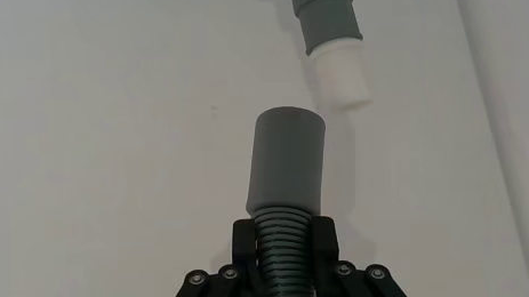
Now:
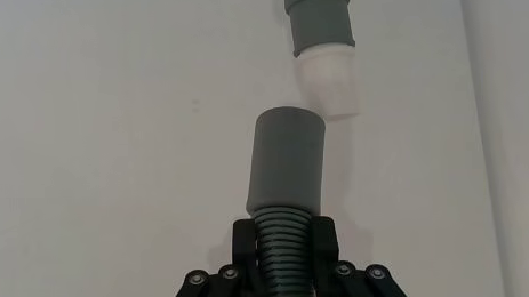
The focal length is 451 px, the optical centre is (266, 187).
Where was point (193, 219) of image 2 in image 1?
[224, 218]
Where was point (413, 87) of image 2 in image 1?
[416, 80]
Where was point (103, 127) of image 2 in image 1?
[133, 140]
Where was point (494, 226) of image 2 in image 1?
[508, 204]
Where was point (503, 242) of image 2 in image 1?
[518, 218]
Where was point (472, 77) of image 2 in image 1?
[471, 66]
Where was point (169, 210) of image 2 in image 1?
[201, 212]
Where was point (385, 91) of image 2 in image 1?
[390, 86]
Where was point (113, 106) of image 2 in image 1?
[141, 121]
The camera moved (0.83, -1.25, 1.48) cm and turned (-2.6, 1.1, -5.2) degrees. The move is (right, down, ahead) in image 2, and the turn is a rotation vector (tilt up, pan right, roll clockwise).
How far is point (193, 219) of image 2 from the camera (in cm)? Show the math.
In image 1: (224, 218)
Lens distortion: small
With the camera's turn undone = (224, 218) rotated by (2.6, -1.1, 5.2) degrees = (214, 193)
Disparity in y = 193 − 219 = -26 px
Pixels from centre = 193 − 187 = 6 px
Depth = (focal length × move down − pixels from centre × move ahead) / disparity = (451 × (-1.25) − 6 × 1.48) / (-26) = (-563.75 − 8.88) / (-26) = -572.63 / (-26) = 22.0 cm
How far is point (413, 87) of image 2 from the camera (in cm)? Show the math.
In image 1: (416, 80)
Lens distortion: small
With the camera's turn undone = (416, 80) rotated by (2.6, -1.1, 5.2) degrees = (418, 73)
Disparity in y = 73 − 87 = -14 px
Pixels from centre = 73 − 187 = -114 px
Depth = (focal length × move down − pixels from centre × move ahead) / disparity = (451 × (-1.25) − (-114) × 1.48) / (-14) = (-563.75 − (-168.72)) / (-14) = -395.03 / (-14) = 28.2 cm
